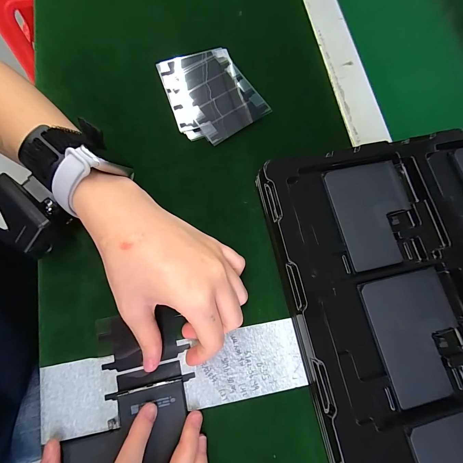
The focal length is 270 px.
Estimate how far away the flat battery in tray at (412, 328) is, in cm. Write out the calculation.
Edge pixels: (398, 275), (439, 399)
Physical span ≈ 10.1 cm
Apparent span = sqrt((439 - 398)^2 + (399 - 275)^2) = 131 px
Depth = focal length * physical span / apparent span = 270 * 10.1 / 131 = 20.8 cm
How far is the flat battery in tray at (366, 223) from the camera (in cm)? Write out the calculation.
Edge pixels: (358, 165), (391, 264)
Physical span ≈ 9.0 cm
Apparent span = sqrt((391 - 358)^2 + (264 - 165)^2) = 104 px
Depth = focal length * physical span / apparent span = 270 * 9.0 / 104 = 23.4 cm
